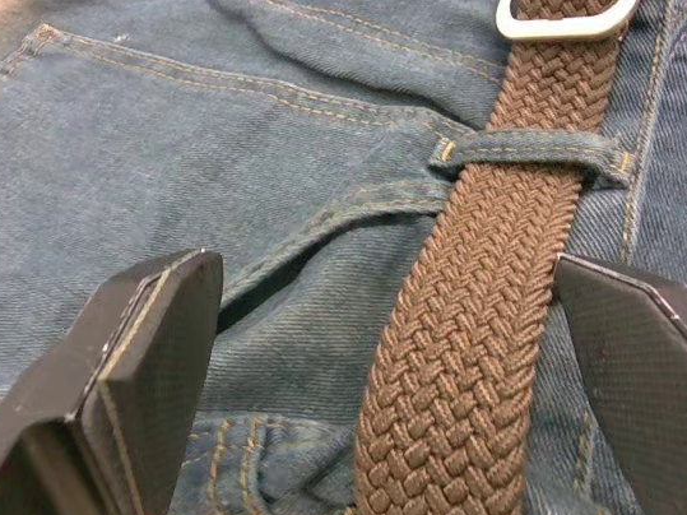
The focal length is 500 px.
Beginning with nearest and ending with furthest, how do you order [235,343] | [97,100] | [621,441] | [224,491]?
1. [621,441]
2. [224,491]
3. [235,343]
4. [97,100]

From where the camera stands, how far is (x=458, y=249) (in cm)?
10.9

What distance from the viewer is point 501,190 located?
0.120 meters

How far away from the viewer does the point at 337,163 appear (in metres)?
0.156

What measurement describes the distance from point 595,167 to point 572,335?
47mm

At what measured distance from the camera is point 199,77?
0.656 feet

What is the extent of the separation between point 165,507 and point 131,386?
0.072ft

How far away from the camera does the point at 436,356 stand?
92 mm

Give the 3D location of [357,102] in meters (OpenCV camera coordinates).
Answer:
(0.005, -0.052, 0.169)

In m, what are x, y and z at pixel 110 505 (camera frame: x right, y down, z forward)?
(-0.029, 0.031, 0.062)

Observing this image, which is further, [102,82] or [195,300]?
[102,82]

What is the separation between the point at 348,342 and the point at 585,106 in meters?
0.087

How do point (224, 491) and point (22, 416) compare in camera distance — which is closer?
point (22, 416)

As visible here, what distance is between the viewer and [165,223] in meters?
0.162

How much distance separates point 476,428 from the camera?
84 millimetres

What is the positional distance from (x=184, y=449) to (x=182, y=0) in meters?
0.224

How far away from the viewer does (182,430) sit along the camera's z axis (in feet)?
0.247

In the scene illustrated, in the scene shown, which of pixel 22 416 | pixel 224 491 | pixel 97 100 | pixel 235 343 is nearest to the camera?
pixel 22 416

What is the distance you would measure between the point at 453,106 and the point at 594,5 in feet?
0.149

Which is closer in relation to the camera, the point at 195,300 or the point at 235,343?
the point at 195,300

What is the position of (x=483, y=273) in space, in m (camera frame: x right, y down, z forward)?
(0.029, 0.003, 0.103)

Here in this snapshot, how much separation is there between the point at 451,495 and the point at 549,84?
0.109m

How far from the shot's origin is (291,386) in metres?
0.110
